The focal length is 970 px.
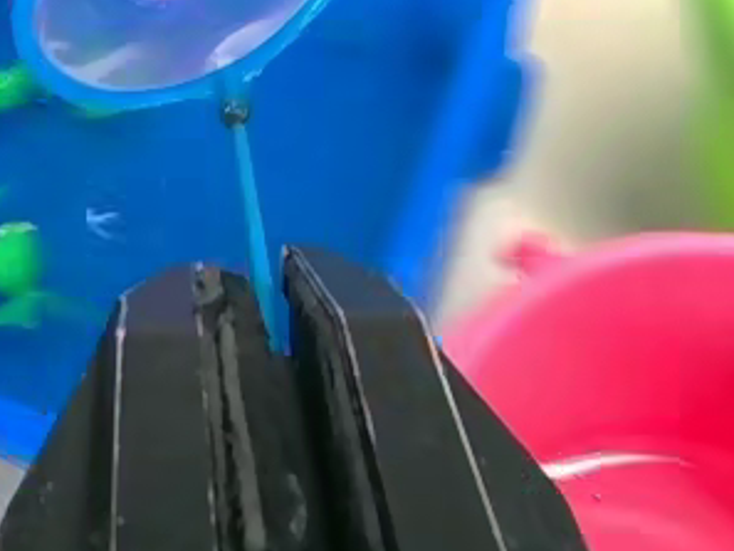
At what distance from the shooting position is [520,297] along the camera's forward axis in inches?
7.46

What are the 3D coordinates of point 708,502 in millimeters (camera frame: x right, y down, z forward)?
(77, 52, 242)

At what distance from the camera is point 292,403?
7.4 cm

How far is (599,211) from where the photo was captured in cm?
29.3

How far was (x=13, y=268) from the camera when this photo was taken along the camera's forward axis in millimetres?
279

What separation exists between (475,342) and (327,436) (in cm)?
12.1

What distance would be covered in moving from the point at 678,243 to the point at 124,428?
0.149 metres

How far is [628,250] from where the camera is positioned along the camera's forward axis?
0.192m

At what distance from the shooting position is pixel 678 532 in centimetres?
24.1

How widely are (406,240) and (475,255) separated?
0.221 feet

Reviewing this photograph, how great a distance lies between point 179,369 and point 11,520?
15 millimetres

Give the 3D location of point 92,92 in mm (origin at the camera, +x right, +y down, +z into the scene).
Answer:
(-49, -33, 168)

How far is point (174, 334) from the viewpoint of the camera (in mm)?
71

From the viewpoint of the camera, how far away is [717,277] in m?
0.196

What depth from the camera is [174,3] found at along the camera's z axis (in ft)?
0.575

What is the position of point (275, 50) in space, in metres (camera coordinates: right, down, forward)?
(-0.016, -0.040, 0.168)

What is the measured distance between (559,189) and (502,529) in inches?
9.50
